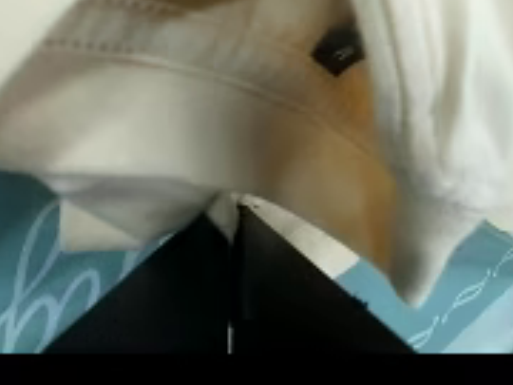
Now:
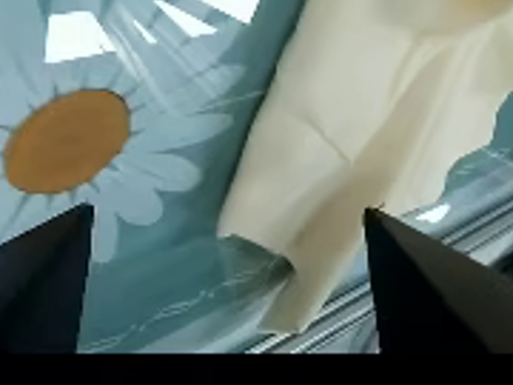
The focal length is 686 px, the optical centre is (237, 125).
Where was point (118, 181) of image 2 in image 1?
out of view
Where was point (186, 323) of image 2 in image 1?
out of view
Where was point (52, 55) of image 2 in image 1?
out of view
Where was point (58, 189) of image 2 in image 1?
out of view
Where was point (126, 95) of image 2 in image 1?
out of view
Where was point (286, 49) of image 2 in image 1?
out of view
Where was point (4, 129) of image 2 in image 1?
out of view
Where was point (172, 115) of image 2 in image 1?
out of view
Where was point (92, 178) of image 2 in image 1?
out of view
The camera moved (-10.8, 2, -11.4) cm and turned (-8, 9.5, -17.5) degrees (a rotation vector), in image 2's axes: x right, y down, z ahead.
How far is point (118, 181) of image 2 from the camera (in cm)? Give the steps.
Match in image 1: out of view, so can't triangulate
Depth by eye ≈ 22.5 cm
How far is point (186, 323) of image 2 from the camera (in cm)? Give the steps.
Match in image 1: out of view, so can't triangulate
Depth by eye ≈ 31.5 cm
